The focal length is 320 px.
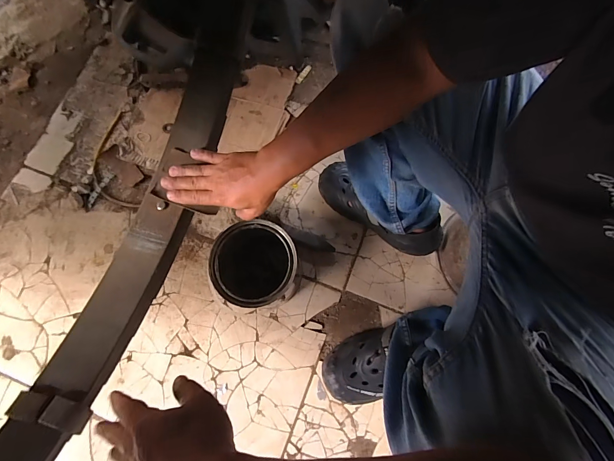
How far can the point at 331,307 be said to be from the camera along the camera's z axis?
0.674 meters

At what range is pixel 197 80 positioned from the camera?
0.493 metres

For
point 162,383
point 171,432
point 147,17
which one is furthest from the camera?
point 147,17

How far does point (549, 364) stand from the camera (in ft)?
0.811

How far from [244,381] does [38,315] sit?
17.98 inches

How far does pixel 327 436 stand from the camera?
61.5 cm

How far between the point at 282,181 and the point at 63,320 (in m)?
0.600

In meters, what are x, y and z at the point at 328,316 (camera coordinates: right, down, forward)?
(0.045, 0.181, 0.673)

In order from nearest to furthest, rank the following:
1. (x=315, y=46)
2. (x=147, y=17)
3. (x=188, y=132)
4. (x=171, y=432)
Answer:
(x=171, y=432) → (x=188, y=132) → (x=147, y=17) → (x=315, y=46)

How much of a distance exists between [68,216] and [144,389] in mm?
417

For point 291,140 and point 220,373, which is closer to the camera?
point 291,140

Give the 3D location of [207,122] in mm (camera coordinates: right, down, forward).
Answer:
(-156, -168, 501)

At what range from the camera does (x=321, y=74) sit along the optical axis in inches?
32.14

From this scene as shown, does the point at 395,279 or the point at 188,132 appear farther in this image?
the point at 395,279

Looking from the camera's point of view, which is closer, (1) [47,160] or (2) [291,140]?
(2) [291,140]

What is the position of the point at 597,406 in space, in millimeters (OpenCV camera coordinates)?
(210, 127, 231)

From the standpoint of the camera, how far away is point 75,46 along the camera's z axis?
33.21 inches

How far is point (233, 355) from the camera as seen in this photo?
0.658 metres

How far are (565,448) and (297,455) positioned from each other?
528 mm

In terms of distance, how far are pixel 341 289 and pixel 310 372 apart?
0.575 feet

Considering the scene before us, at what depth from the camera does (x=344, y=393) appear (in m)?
0.588

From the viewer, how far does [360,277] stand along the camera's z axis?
26.89 inches

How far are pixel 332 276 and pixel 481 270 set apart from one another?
0.360 meters
